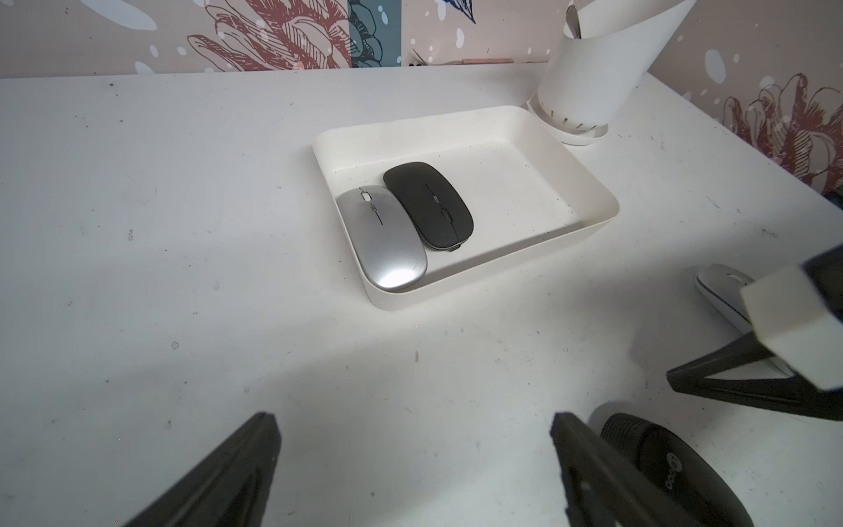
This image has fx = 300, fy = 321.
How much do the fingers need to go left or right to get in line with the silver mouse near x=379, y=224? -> 3.3 cm left.
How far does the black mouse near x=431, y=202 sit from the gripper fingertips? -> Roughly 21.4 cm.
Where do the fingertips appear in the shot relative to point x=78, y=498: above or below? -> Above.
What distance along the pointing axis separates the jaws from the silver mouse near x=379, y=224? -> Roughly 17.9 cm.
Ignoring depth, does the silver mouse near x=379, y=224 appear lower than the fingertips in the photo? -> No.
